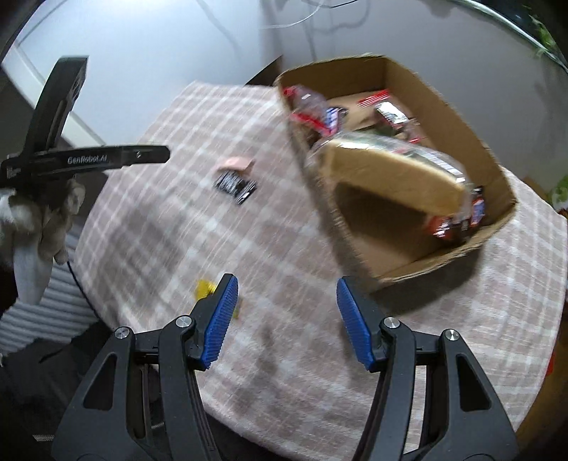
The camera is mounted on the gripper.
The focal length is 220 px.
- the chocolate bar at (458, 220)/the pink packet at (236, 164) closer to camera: The chocolate bar.
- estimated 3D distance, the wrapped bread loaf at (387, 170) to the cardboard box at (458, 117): 5.4 inches.
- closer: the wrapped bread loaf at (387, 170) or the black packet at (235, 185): The wrapped bread loaf.
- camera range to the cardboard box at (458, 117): 6.1 inches.
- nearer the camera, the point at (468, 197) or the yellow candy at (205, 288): The point at (468, 197).
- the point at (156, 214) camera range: 10.1 inches.
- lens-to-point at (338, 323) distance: 6.6 inches.
